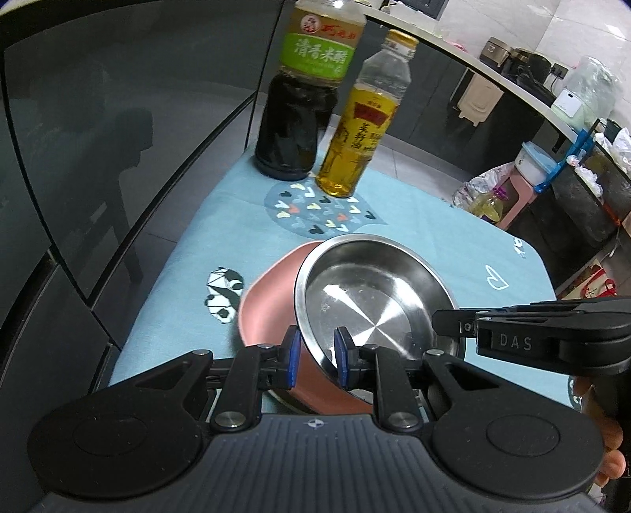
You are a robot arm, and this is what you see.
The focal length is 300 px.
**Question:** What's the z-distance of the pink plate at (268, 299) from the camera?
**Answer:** about 0.231 meters

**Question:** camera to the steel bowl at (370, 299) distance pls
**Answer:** about 0.203 meters

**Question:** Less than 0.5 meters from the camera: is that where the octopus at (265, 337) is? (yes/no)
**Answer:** I don't see any octopus in this image.

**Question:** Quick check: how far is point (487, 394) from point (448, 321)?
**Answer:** about 0.124 meters

